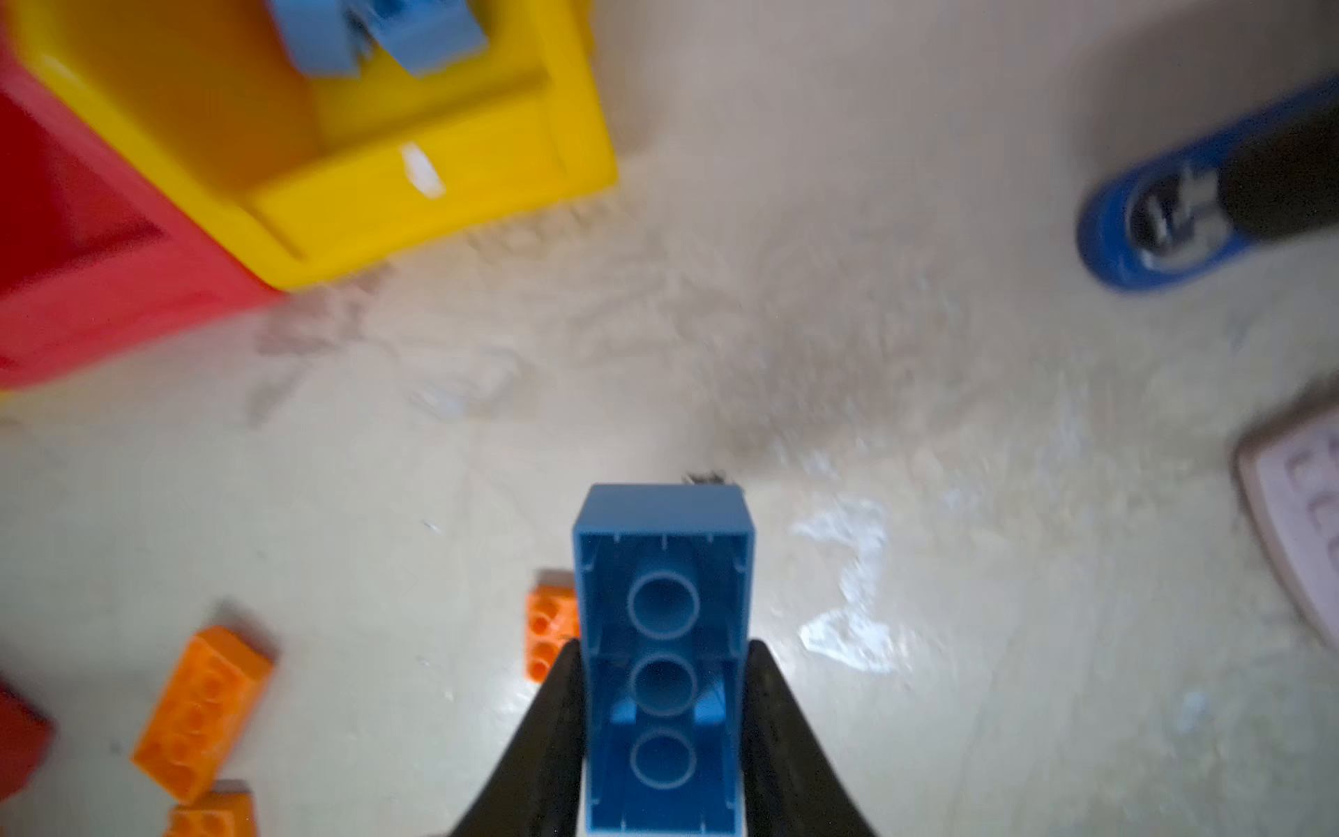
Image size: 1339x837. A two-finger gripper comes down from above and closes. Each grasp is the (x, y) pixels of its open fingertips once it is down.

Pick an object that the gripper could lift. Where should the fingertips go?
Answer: [[169, 664], [266, 741]]

